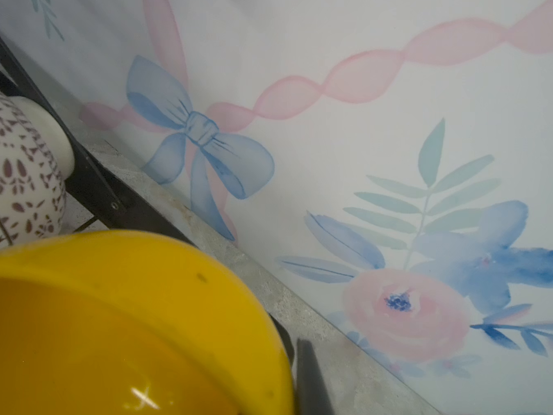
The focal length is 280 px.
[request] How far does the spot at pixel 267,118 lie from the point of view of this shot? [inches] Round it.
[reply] about 9 inches
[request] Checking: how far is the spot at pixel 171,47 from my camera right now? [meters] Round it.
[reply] about 0.21 meters
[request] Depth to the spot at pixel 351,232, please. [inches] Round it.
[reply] about 10 inches
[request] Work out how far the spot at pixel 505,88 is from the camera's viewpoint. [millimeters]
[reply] about 160 millimeters
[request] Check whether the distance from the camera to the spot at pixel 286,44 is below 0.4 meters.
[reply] yes
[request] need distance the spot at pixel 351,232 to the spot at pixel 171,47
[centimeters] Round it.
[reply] about 21 centimeters
